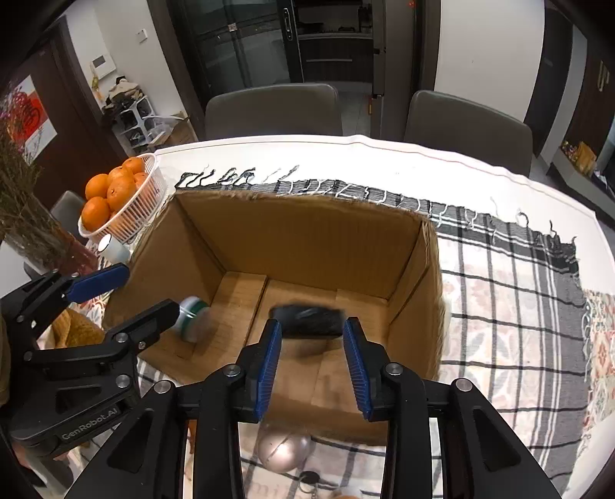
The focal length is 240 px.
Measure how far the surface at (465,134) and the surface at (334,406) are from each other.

From the surface at (465,134) to the surface at (334,406) it is 605 millimetres.

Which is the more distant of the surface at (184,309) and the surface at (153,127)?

When the surface at (184,309) and the surface at (153,127) are compared by camera distance, the farther is the surface at (153,127).

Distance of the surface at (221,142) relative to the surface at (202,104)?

Taking depth into account, the surface at (202,104) and the surface at (221,142) are 1269 millimetres apart.

